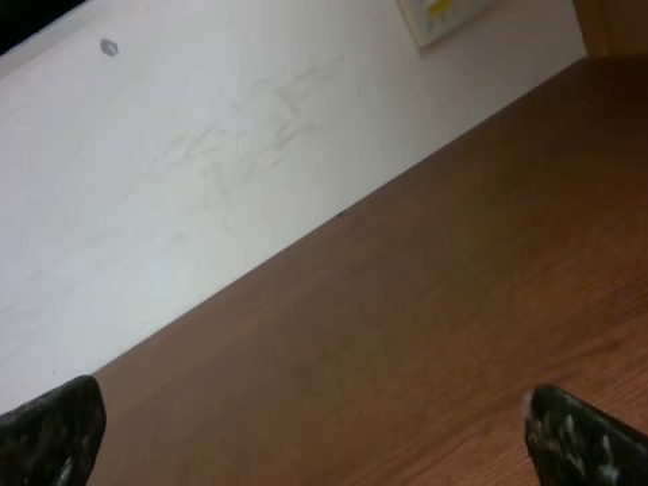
does the camera sit more than 100 centimetres from the spot at pixel [278, 65]
(Y/N) N
does the camera sit more than 20 centimetres from the spot at pixel [300, 99]
(Y/N) Y
does the camera sit more than 30 centimetres from the spot at pixel [627, 161]
(Y/N) Y
does the camera sit more than 30 centimetres from the spot at pixel [22, 84]
(Y/N) Y
does the camera sit more than 20 centimetres from the spot at pixel [342, 448]
(Y/N) Y
does the camera sit more than 20 centimetres from the spot at pixel [563, 166]
(Y/N) Y
